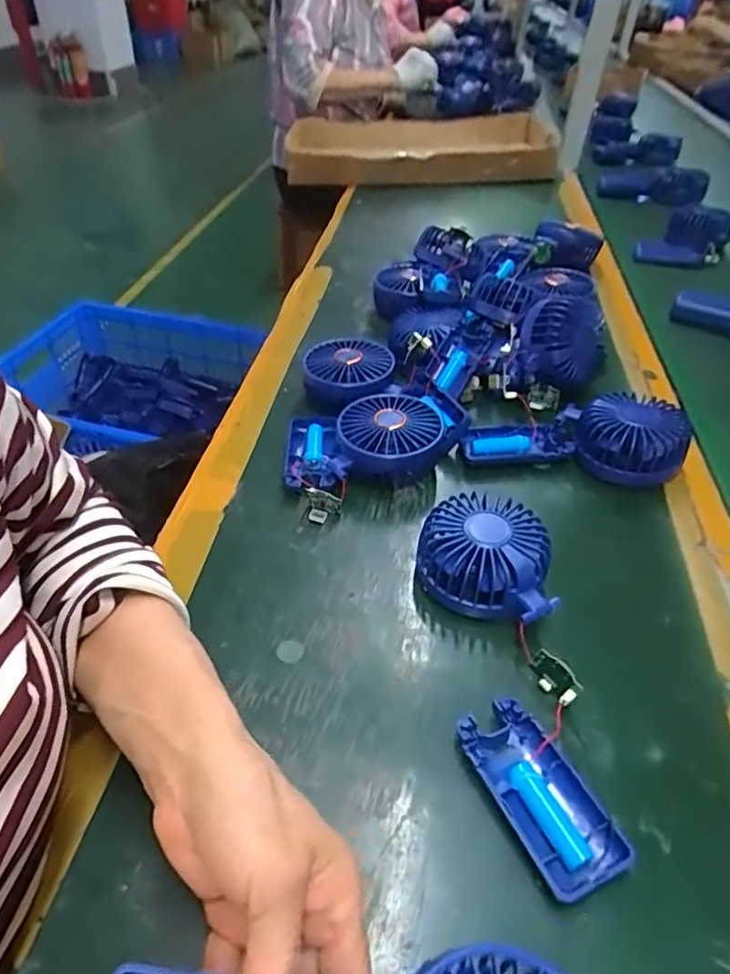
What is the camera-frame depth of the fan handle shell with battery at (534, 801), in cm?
29.8
